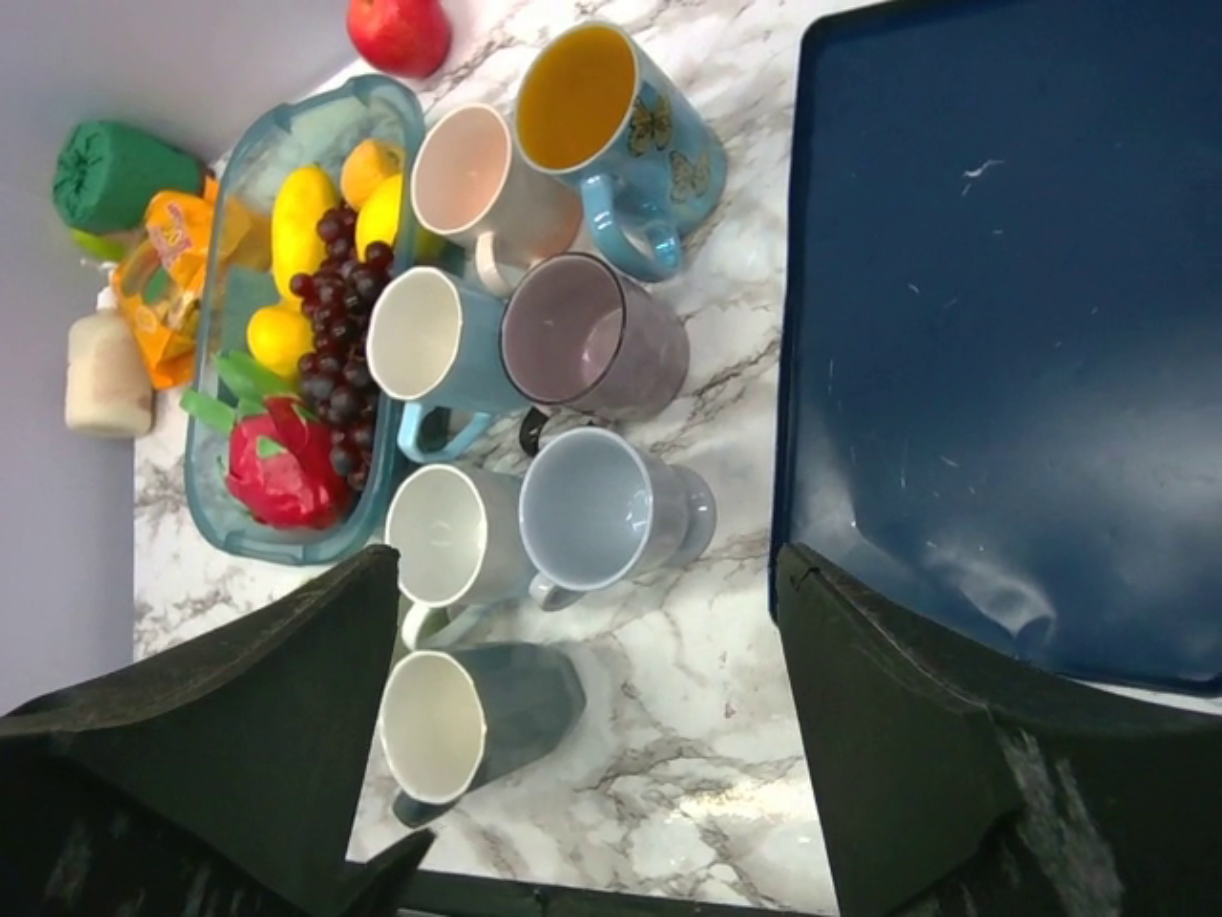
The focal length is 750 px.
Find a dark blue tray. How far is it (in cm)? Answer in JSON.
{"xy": [999, 447], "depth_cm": 37.9}
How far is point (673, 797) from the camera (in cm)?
45.6
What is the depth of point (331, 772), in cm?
11.3
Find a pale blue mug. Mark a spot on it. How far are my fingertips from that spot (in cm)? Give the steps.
Where the fingertips would meet: at (585, 562), depth ≈ 14.9 cm
Pale blue mug: at (434, 325), depth ≈ 48.1 cm
Forward = object depth - fingertip depth = 48.1 - 14.9 = 33.2 cm
Right of the fingertips ≈ -11.1 cm
Down from the fingertips ≈ -10.7 cm
Distance = √(forward² + right² + down²) = √(33.2² + (-11.1)² + (-10.7)²) = 36.6 cm
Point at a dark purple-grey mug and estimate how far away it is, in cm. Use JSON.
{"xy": [592, 344], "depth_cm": 51.3}
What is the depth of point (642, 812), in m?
0.47
